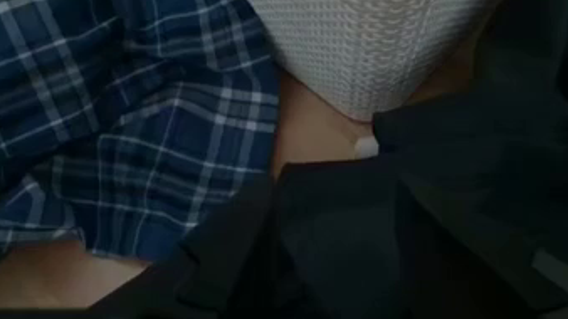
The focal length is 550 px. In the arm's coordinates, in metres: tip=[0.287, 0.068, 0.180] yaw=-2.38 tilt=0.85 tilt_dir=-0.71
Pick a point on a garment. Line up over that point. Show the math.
Garment: at (9, 88)
Spot straight below the gripper: (345, 288)
Gap right in the picture ~ -0.164 m
Gap up in the picture ~ 0.098 m
Picture right, in the arm's axes = (cos(yaw), sin(yaw)) = (cos(-2.38), sin(-2.38)) = (-0.724, -0.690)
Picture up, in the arm's axes = (-sin(yaw), cos(yaw)) = (0.690, -0.724)
Move = gap right * picture right + gap up * picture up = -0.164 * (-0.724, -0.690) + 0.098 * (0.690, -0.724) = (0.186, 0.042) m
Goal = tip + move = (0.287, 0.068) + (0.186, 0.042) = (0.473, 0.110) m
Length of the move = sqrt(0.186**2 + 0.042**2) = 0.191 m
Lined up before moving (within 0.02 m)? 0.191 >= 0.02, so no
